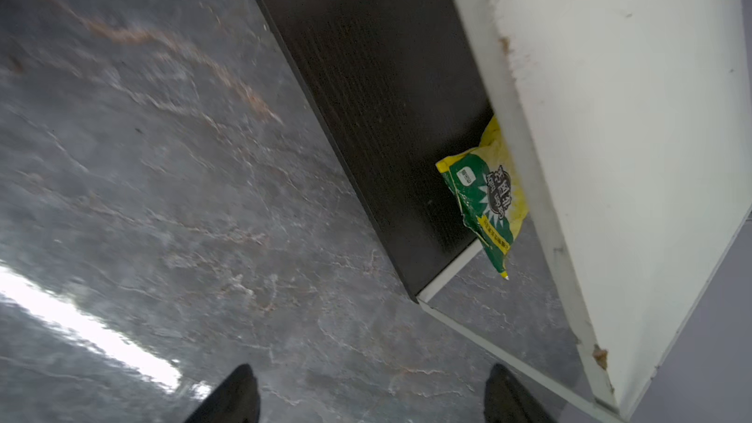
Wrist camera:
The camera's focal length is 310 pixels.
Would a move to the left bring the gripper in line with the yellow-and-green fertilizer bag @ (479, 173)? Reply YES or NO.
NO
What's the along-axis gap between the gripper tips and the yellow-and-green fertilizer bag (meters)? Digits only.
0.193
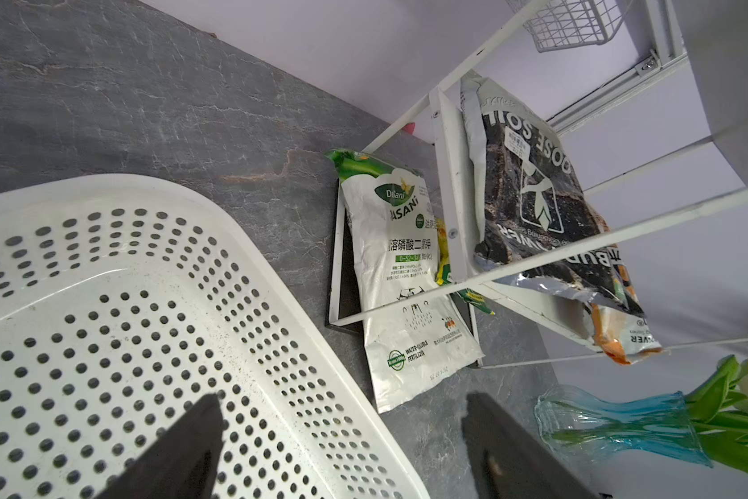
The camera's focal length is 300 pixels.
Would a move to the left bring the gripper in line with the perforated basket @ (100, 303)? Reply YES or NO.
YES
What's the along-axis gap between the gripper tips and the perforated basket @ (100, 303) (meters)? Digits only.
0.110
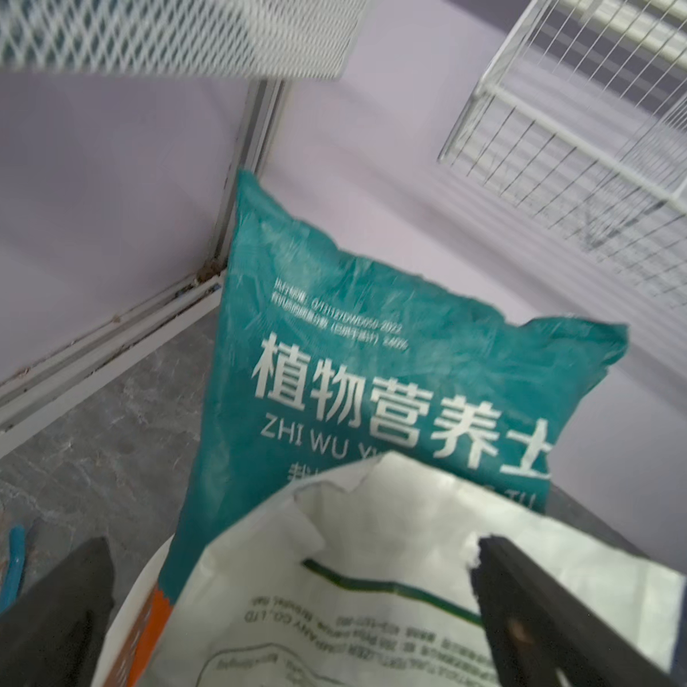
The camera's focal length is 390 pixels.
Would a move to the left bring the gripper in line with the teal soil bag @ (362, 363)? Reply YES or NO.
NO
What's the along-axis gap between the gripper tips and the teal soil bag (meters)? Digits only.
0.094
